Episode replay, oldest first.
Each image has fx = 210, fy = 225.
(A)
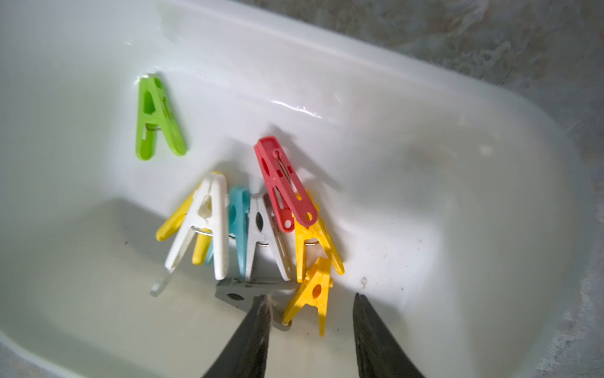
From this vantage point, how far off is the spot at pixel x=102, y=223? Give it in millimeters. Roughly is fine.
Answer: 153 millimeters
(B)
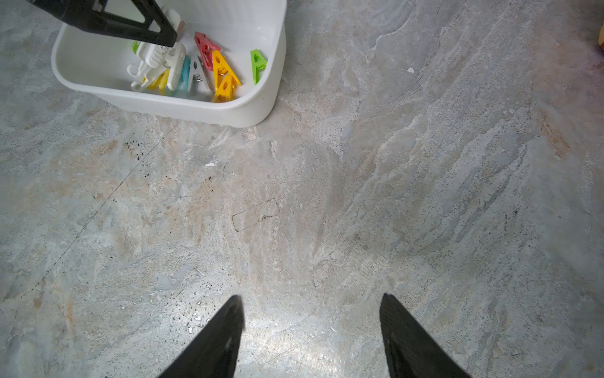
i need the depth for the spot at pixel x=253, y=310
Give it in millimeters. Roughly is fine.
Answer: 223 millimeters
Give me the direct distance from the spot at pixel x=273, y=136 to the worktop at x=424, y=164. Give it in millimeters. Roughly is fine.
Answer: 182 millimeters
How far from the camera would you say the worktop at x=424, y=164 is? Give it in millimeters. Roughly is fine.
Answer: 247 millimeters
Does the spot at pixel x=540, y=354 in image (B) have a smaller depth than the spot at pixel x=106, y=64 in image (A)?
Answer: No
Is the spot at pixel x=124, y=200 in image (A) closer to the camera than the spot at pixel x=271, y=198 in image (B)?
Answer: Yes
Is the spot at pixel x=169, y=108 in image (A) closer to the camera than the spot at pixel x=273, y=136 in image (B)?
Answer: Yes
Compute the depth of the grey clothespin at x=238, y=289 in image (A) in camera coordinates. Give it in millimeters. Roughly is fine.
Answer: 143 millimeters
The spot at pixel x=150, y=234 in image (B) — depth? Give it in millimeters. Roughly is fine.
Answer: 245 millimeters
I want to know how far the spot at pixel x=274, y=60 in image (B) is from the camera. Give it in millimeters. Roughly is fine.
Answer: 213 millimeters
